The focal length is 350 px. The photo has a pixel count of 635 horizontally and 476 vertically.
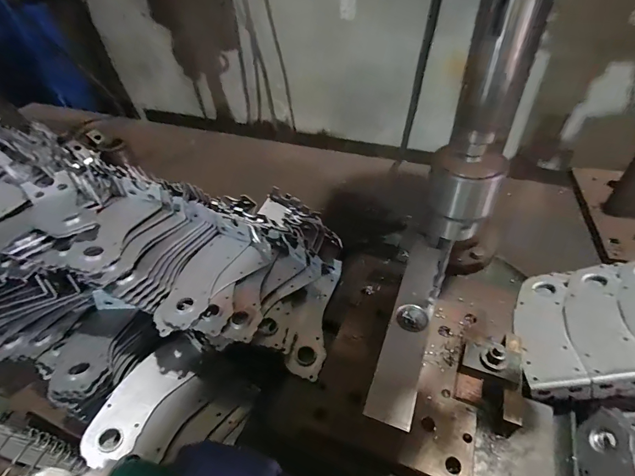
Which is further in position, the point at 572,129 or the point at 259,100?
the point at 259,100

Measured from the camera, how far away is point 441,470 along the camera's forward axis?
0.342m

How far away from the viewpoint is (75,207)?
500mm

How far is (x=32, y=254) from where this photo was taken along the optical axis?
0.440 metres

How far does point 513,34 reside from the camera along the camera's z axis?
0.635 feet

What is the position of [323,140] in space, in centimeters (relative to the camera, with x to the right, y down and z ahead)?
(2.4, -39.5, 145.4)

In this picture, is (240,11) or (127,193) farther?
(240,11)

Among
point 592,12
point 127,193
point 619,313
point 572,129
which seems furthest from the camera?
point 572,129

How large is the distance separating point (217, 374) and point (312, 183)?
0.580 m

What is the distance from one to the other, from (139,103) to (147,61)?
18.8cm

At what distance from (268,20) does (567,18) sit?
0.865m

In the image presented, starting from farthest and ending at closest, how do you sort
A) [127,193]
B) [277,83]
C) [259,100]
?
1. [259,100]
2. [277,83]
3. [127,193]

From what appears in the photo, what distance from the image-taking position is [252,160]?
1028mm

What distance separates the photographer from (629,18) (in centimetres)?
85.5

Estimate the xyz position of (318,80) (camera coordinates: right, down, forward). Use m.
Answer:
(0.004, -0.589, 1.338)

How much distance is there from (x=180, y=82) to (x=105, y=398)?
5.001 ft

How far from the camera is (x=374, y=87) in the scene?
133.7cm

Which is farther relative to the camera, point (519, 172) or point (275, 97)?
point (275, 97)

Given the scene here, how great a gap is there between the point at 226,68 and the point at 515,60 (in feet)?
4.567

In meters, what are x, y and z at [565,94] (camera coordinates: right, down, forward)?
(0.706, -0.407, 1.014)

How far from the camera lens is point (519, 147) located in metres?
1.148

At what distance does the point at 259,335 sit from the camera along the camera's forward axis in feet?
1.466

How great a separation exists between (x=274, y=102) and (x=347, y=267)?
998 mm
